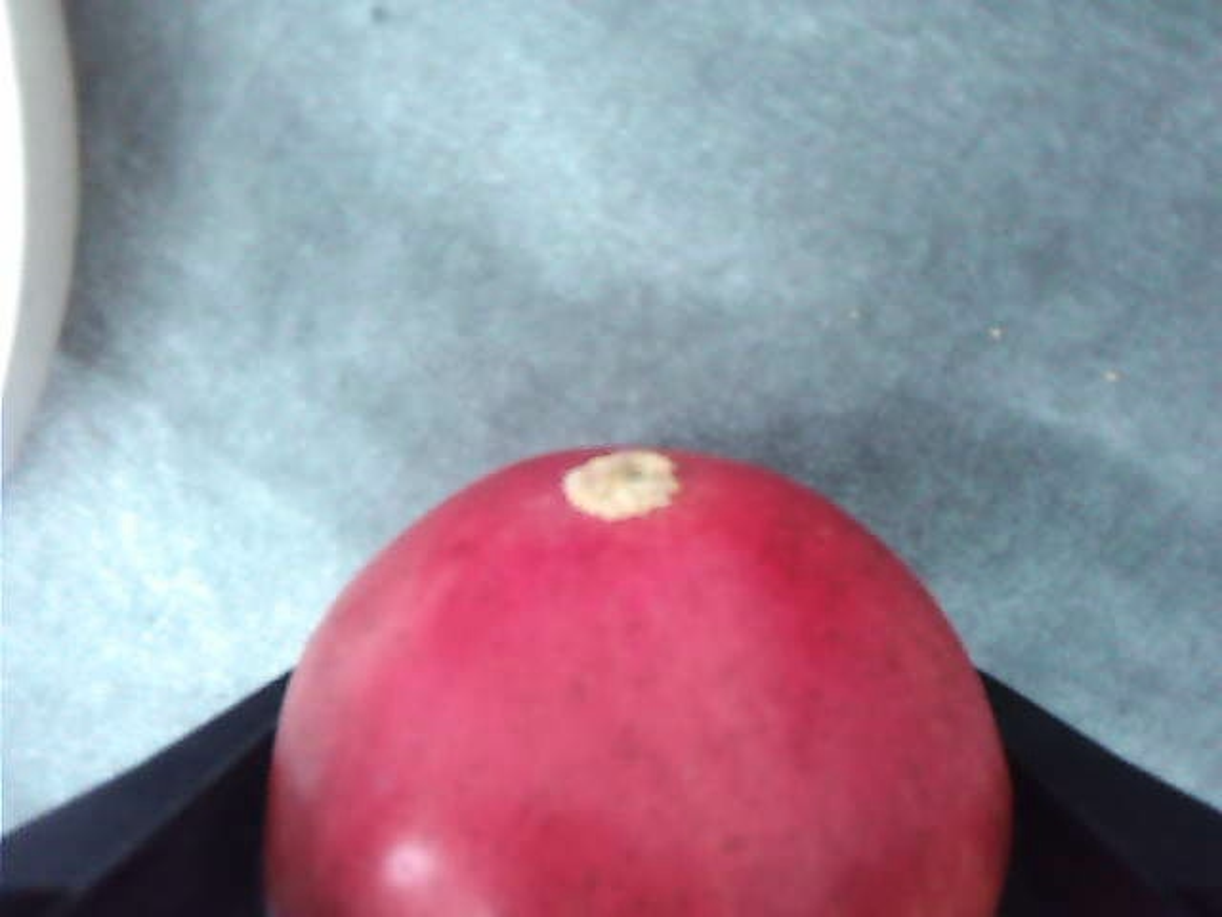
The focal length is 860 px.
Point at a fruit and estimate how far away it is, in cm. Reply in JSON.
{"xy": [638, 705], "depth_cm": 6.8}
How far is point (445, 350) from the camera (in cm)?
13.0
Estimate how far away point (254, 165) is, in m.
0.128
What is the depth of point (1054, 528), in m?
0.118
